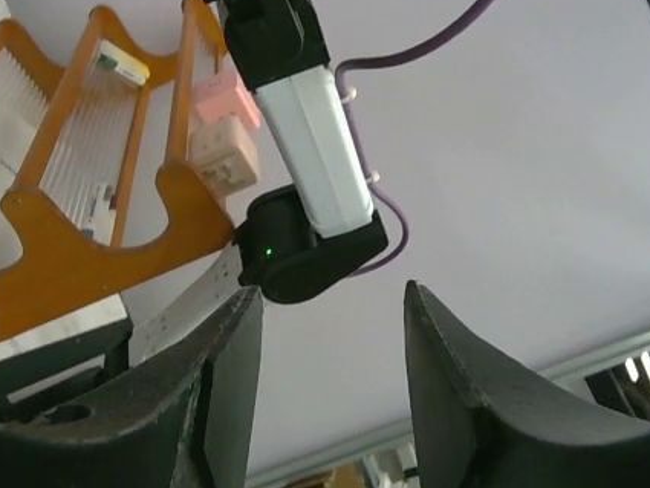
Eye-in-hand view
Operator: Checking: how far is the surface at (75,230) from my camera right now?
Robot: 57.4 cm
Operator: At what distance from the camera does the surface at (156,393) appear?
Robot: 8.3 cm
Operator: Guess how far the surface at (415,202) is from the lens.
Robot: 94.3 cm
